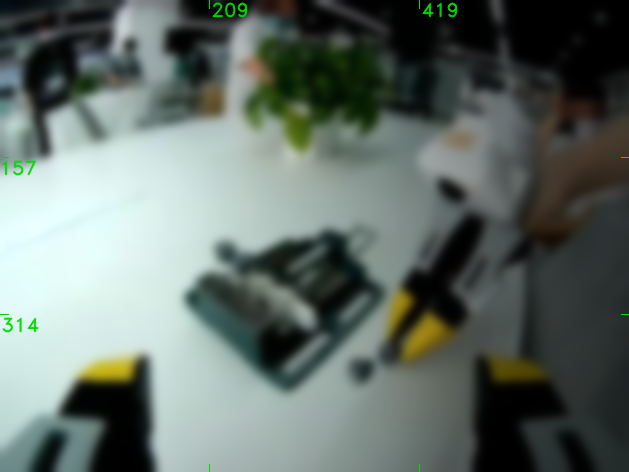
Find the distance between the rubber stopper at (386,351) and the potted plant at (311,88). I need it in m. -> About 0.566 m
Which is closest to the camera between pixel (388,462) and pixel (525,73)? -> Pixel (388,462)
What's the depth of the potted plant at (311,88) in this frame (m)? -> About 0.601 m
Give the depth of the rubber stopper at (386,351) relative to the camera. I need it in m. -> About 0.223 m
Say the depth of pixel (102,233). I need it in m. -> About 0.344 m
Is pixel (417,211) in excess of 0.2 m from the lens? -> Yes
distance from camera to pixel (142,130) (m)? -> About 0.955 m
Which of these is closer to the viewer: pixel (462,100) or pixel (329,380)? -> Pixel (329,380)
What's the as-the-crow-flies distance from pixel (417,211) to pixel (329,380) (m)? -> About 0.361 m
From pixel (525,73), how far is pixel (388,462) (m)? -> About 6.121 m
